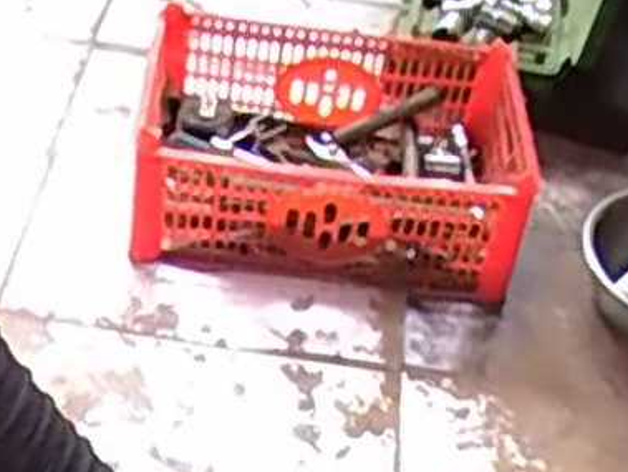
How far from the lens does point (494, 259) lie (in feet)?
3.94

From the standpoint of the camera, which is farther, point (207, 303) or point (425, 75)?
point (425, 75)

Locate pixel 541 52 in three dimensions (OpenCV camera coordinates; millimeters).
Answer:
(249, -201, 1360)

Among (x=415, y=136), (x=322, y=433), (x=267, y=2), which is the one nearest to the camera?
(x=322, y=433)

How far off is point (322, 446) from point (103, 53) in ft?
1.80

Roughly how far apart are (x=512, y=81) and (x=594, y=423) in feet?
1.17

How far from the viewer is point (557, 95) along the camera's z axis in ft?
4.69

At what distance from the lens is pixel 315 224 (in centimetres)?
115.6

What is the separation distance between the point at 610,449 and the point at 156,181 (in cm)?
48.6

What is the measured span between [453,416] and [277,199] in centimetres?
26.1

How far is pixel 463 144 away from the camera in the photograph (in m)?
1.31

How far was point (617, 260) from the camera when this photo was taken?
125.7cm

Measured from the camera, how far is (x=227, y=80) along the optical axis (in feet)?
4.24

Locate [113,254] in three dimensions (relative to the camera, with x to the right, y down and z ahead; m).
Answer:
(-0.217, 0.020, 1.308)

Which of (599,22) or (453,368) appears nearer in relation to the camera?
(453,368)

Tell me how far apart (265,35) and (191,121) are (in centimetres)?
11.9

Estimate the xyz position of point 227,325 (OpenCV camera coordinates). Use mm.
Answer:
(-82, 85, 1152)

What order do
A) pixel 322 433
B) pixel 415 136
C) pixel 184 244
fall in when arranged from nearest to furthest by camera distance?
pixel 322 433, pixel 184 244, pixel 415 136

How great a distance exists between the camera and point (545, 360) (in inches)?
47.01

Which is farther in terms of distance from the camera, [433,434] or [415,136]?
[415,136]

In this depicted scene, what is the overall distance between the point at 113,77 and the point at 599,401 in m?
0.62

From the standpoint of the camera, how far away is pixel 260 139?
1308 millimetres

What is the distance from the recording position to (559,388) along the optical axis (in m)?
1.16
